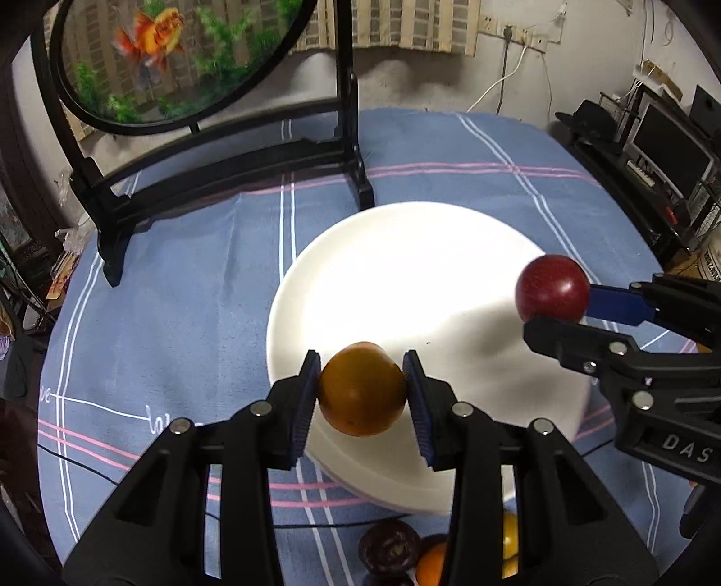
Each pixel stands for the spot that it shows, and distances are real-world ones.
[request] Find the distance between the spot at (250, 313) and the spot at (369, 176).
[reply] roughly 0.214 m
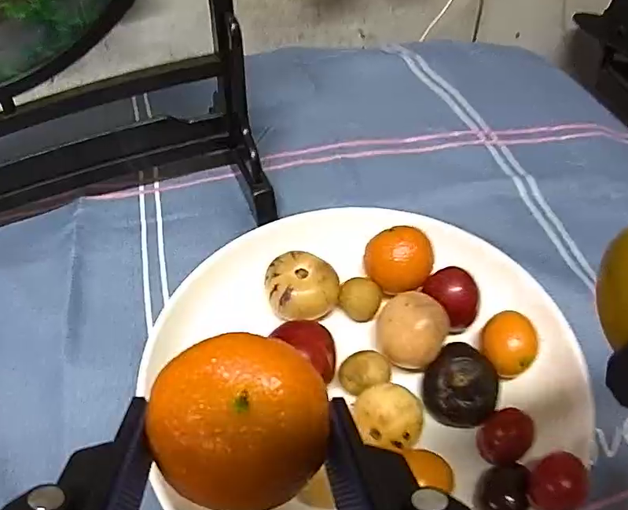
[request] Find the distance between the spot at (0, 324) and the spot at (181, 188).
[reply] roughly 0.186 m
